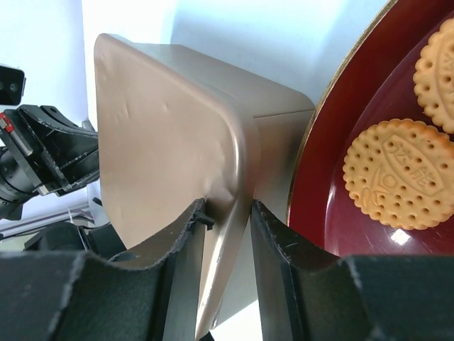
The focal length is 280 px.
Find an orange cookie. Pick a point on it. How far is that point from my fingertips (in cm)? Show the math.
Where the fingertips would meet: pixel (227, 203), depth ≈ 14.9 cm
Orange cookie: pixel (398, 168), depth ≈ 11.6 cm
Forward = object depth - fingertip depth = 11.6 - 14.9 = -3.3 cm
Right of the fingertips ≈ 7.2 cm
Down from the fingertips ≈ -1.8 cm
Straight-line distance = √(forward² + right² + down²) = √((-3.3)² + 7.2² + (-1.8)²) = 8.1 cm
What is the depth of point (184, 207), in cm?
16.6
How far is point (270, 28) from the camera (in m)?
0.17
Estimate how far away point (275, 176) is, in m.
0.15
